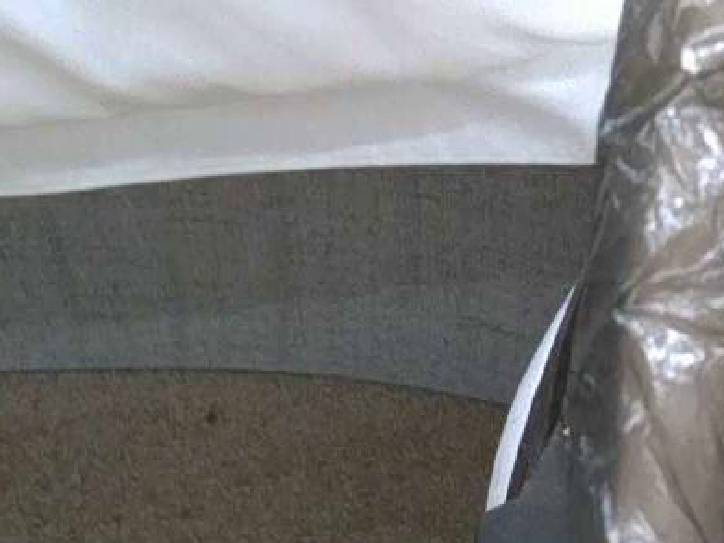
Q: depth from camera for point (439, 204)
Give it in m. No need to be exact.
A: 0.56 m
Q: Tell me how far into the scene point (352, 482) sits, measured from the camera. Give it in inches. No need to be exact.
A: 24 in
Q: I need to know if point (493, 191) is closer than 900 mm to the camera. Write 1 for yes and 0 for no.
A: 1
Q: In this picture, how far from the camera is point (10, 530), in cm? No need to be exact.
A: 59 cm
